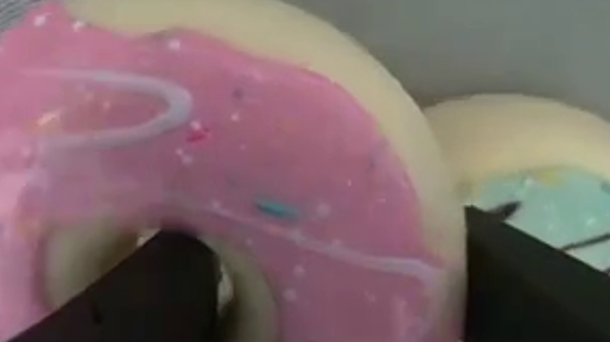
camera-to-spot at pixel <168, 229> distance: 9.5 cm
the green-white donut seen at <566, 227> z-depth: 13.5 cm
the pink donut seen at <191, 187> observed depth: 8.3 cm
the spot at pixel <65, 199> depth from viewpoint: 8.5 cm
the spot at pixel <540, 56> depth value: 15.1 cm
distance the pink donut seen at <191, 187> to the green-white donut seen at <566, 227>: 8.2 cm
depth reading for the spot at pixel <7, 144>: 8.5 cm
